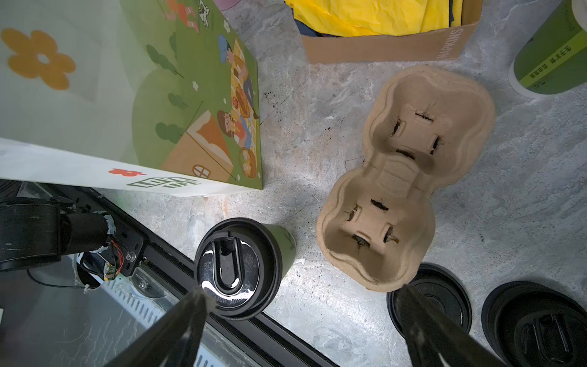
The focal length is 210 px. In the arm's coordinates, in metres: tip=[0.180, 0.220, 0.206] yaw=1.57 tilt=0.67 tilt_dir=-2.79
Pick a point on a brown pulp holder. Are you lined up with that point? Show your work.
Brown pulp holder: at (431, 120)
Where the gripper would land if lowered vertically: (331, 252)
Offset right in the image ≈ 0.113 m
Offset up in the image ≈ 0.136 m
Image right, in the arm's axes = (cos(yaw), sin(yaw)) = (cos(1.57), sin(1.57)) = (0.001, 1.000)
Image up, in the arm's axes = (-sin(yaw), cos(yaw)) = (-1.000, 0.001)
Move = offset right * image right + offset up * image up = 0.113 * (0.001, 1.000) + 0.136 * (-1.000, 0.001) = (-0.136, 0.113) m
Goal = tip + move = (0.180, 0.220) + (-0.136, 0.113) = (0.044, 0.333) m
Distance to move = sqrt((-0.136)^2 + 0.113^2) = 0.177 m
Lined up (within 0.02 m)? 0.177 >= 0.02, so no
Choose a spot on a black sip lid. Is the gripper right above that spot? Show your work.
Black sip lid: at (237, 264)
Where the gripper would land if lowered vertically: (331, 252)
Offset right in the image ≈ -0.079 m
Offset up in the image ≈ -0.005 m
Image right, in the arm's axes = (cos(yaw), sin(yaw)) = (cos(1.57), sin(1.57)) = (0.001, 1.000)
Image up, in the arm's axes = (-sin(yaw), cos(yaw)) = (-1.000, 0.001)
Move = offset right * image right + offset up * image up = -0.079 * (0.001, 1.000) + (-0.005) * (-1.000, 0.001) = (0.005, -0.079) m
Goal = tip + move = (0.180, 0.220) + (0.005, -0.079) = (0.185, 0.141) m
Distance to move = sqrt(0.005^2 + (-0.079)^2) = 0.079 m
Lined up (within 0.02 m)? 0.079 >= 0.02, so no
